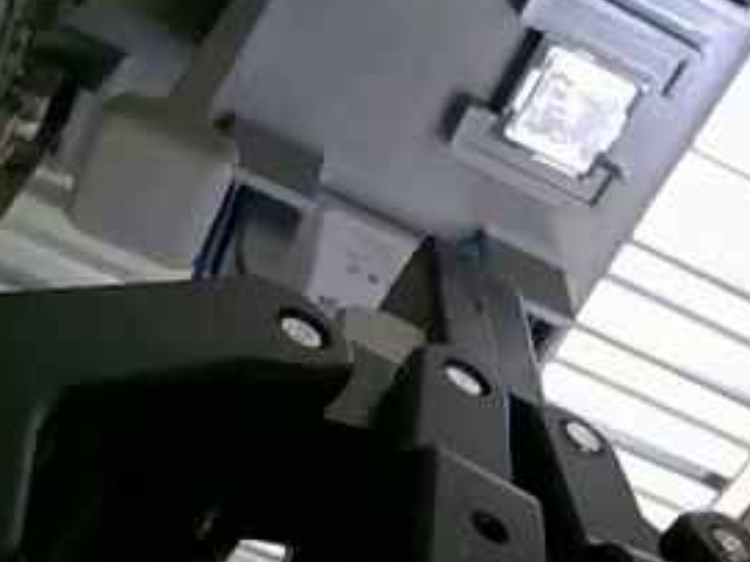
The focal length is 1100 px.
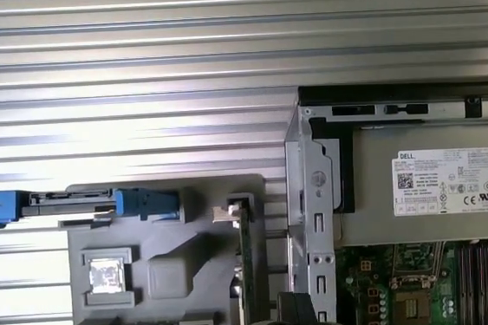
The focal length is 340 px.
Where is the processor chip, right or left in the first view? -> right
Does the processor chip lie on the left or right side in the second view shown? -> left
